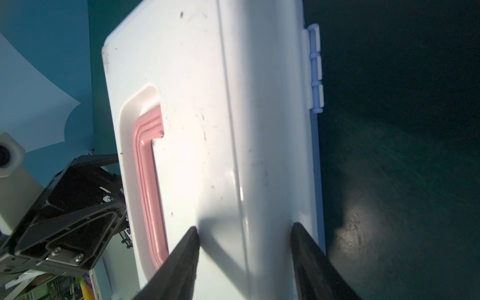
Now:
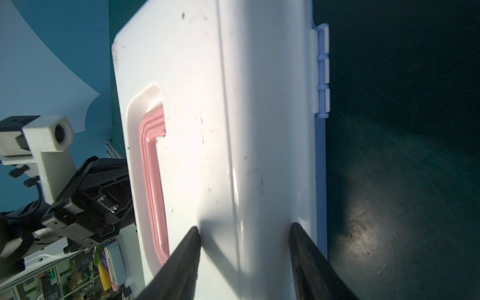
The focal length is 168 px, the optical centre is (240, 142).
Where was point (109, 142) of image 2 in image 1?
[90, 152]
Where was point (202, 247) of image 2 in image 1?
moved
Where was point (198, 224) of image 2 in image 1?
moved
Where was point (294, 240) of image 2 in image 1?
on the gripper
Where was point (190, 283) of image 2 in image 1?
on the gripper
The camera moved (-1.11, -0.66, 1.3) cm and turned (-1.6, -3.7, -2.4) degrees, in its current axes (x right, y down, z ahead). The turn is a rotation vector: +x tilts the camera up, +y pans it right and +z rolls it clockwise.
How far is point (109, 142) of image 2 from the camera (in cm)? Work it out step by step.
Same point in image 1: (90, 152)
Lens distortion: small
Without the rotation = (90, 152) rotated by (1.6, 3.7, 2.4) degrees = (108, 141)
Disparity in x = 108 − 109 = -1 px, too small to triangulate
Estimated depth ≈ 61.9 cm
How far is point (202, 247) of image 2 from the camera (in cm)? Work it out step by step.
Same point in image 1: it moved, so can't triangulate
Estimated depth ≈ 9.4 cm
